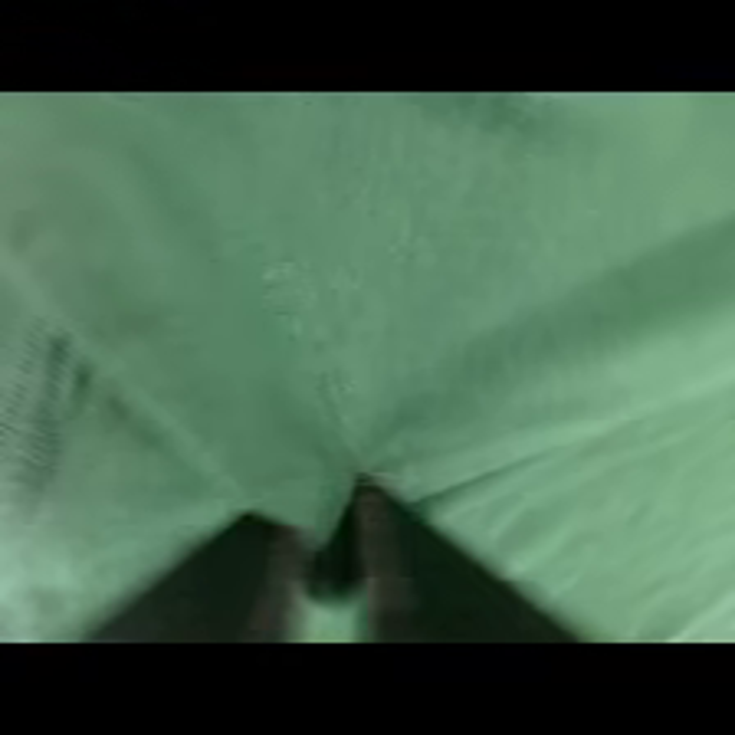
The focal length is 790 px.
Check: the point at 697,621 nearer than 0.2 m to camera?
No
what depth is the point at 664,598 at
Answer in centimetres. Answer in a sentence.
The point at 664,598 sits 28.5 cm from the camera.
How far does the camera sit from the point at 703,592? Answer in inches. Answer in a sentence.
The camera is separated from the point at 703,592 by 11.4 in.
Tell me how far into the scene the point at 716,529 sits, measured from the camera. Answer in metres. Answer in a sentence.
The point at 716,529 lies at roughly 0.274 m from the camera.
